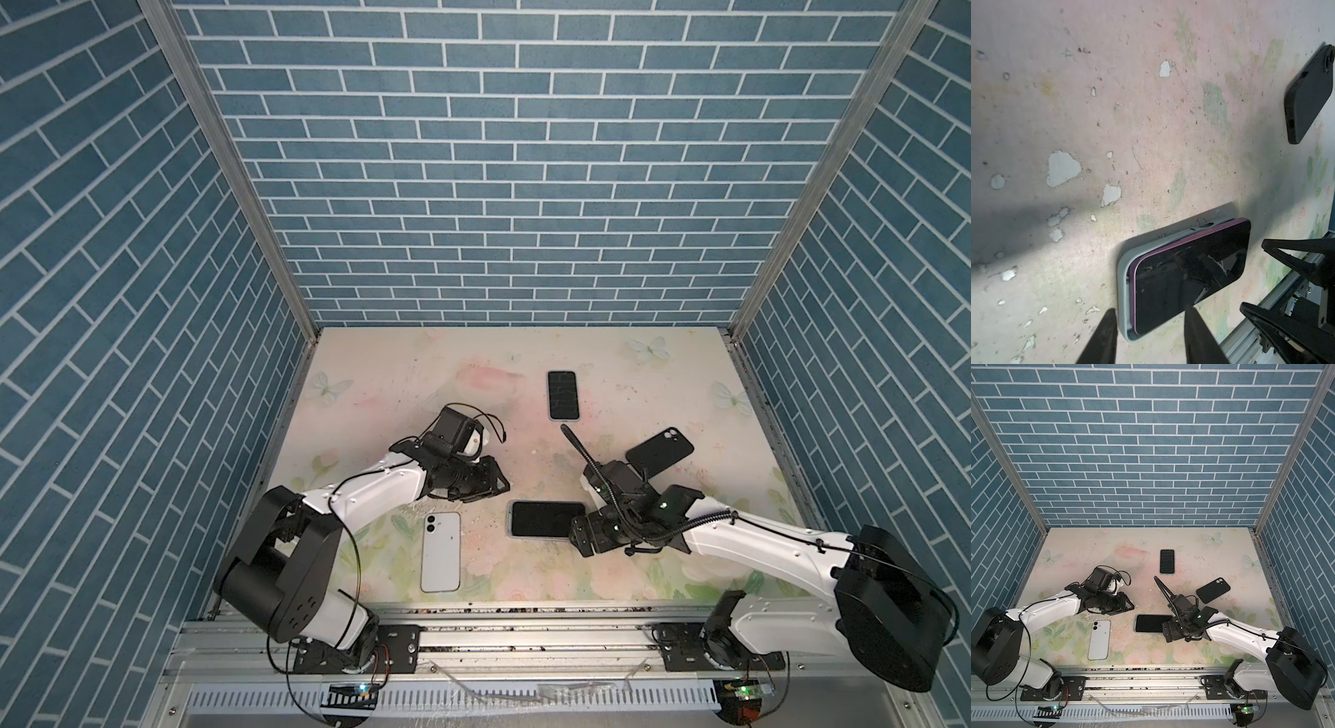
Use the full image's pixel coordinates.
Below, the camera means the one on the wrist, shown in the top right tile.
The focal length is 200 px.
The gap from the gripper tips to the pale grey phone case at [1123, 284] is around 57 millimetres.
